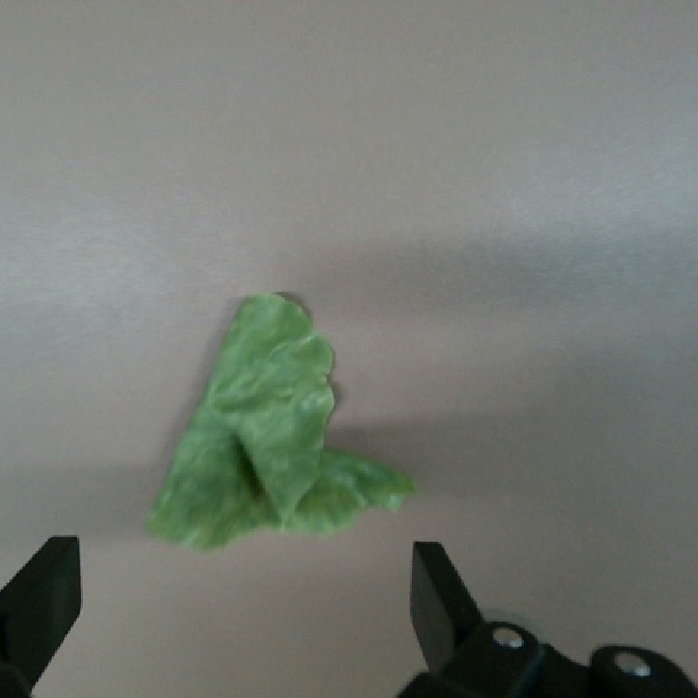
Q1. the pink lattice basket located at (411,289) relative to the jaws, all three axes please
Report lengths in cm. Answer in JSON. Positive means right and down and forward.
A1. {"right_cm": null, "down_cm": null, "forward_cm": null}

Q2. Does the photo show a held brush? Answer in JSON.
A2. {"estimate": false}

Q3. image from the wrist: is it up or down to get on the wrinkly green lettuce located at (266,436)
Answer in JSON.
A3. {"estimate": "up"}

